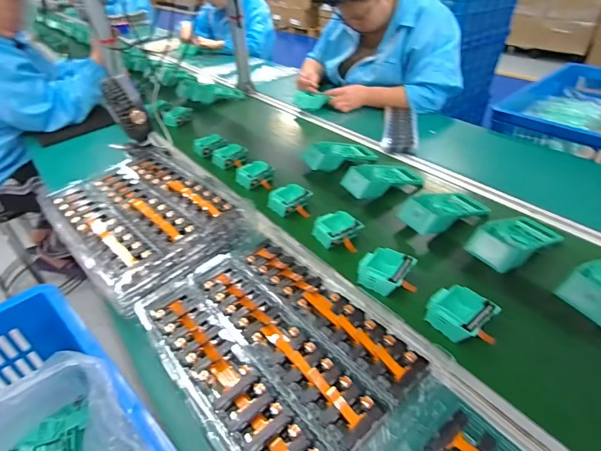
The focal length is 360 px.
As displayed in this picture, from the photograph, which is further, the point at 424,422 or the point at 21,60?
the point at 21,60

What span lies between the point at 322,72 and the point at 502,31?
1625 millimetres

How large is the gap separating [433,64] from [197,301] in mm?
1095

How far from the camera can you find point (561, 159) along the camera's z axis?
4.061ft

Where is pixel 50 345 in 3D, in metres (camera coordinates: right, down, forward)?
(-0.415, 0.199, 0.604)

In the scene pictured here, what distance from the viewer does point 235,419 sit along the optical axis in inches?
16.71

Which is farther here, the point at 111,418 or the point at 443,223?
the point at 443,223

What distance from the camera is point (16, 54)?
112.9 centimetres

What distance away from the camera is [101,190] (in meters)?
0.76

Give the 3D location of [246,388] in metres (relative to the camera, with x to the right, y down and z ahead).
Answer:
(-0.068, 0.203, 0.455)

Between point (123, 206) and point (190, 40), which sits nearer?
point (123, 206)

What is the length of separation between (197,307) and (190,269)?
0.298 feet

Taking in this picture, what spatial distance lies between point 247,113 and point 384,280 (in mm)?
1029

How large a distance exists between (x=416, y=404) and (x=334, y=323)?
142mm

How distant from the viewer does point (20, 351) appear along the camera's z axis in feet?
1.93

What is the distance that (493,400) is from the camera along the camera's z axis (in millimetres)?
465

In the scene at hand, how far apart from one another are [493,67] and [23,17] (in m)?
2.53

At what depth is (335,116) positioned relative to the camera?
126.5 centimetres

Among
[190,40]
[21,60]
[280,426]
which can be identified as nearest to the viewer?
[280,426]

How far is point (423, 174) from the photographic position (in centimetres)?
95.5

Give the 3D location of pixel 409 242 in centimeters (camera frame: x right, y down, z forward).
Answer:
(22.3, 3.5, 74.1)

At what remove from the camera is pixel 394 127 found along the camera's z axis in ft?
3.62

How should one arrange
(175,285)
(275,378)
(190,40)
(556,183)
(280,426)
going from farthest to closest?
1. (190,40)
2. (556,183)
3. (175,285)
4. (275,378)
5. (280,426)
